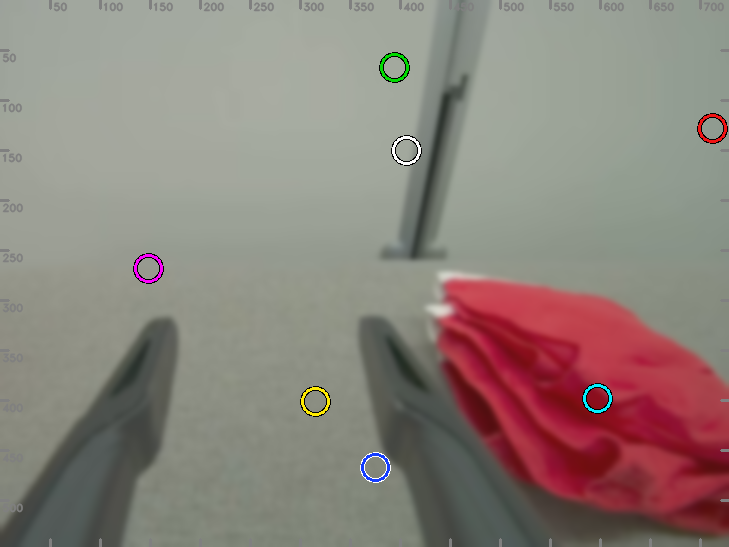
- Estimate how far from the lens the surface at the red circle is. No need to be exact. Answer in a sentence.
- The distance from the camera to the surface at the red circle comes out to 81 centimetres.
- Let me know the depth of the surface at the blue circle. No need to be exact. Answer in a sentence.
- The distance from the camera to the surface at the blue circle comes out to 24 centimetres.
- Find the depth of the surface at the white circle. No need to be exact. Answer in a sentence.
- The depth at the surface at the white circle is 74 centimetres.
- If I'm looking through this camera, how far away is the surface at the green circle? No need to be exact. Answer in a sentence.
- Along the camera's viewing axis, the surface at the green circle is 67 centimetres out.
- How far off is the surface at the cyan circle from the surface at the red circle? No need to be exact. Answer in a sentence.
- The real-world distance between the surface at the red circle and the surface at the cyan circle is approximately 78 centimetres.
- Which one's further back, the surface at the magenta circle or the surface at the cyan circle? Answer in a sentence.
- Checking the surface at the magenta circle against the surface at the cyan circle, the farther from the camera turns out to be the surface at the magenta circle.
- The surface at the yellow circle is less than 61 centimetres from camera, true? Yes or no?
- yes
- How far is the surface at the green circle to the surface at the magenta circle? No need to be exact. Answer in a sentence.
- The segment joining the surface at the green circle and the surface at the magenta circle has a length of 45 centimetres.
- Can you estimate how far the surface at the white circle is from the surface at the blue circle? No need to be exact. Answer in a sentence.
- Taking depth into account, the surface at the blue circle and the surface at the white circle are 58 centimetres apart.
